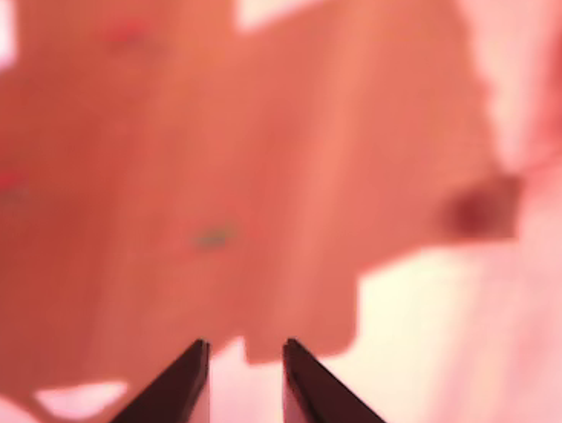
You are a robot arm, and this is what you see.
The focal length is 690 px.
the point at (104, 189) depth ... 6.4 inches
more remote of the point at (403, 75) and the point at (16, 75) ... the point at (403, 75)
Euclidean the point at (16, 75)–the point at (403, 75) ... 3.7 inches
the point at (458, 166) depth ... 7.3 inches
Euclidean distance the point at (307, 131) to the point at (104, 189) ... 2.0 inches
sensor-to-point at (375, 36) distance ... 6.8 inches
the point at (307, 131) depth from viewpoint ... 6.8 inches
